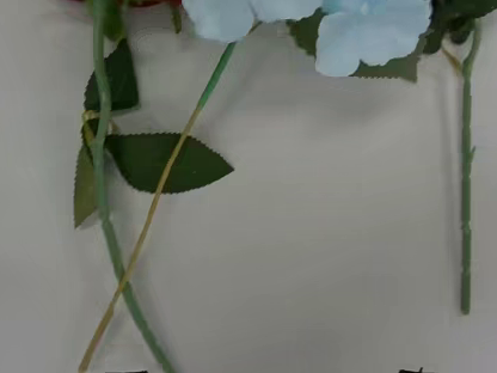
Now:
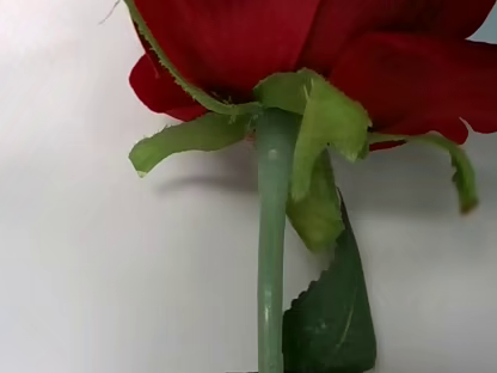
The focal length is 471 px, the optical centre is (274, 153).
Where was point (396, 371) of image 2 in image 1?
[170, 110]
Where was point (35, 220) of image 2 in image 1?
out of view
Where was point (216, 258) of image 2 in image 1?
[72, 67]
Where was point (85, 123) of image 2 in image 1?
out of view
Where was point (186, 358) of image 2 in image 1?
[65, 116]
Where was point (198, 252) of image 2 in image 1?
[62, 65]
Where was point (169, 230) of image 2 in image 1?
[44, 55]
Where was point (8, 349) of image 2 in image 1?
out of view
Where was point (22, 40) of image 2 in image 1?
out of view
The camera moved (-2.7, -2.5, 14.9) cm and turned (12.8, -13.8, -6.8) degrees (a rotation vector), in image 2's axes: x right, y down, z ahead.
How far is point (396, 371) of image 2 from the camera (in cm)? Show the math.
Same point in image 1: (170, 110)
Lens distortion: small
Corrected for the turn = (170, 110) rotated by (-12.8, 13.8, 6.8) degrees = (285, 211)
Shift in y = 211 - 371 = -160 px
Pixels from centre = 211 - 153 = 58 px
Depth = (focal length * move down - pixels from centre * move ahead) / shift = (471 * (-2.5) - 58 * 14.9) / (-160) = (-1177.5 - 864.2) / (-160) = -2041.7 / (-160) = 12.8 cm
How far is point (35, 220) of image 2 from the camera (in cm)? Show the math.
Same point in image 1: out of view, so can't triangulate
Estimated depth ≈ 12.9 cm
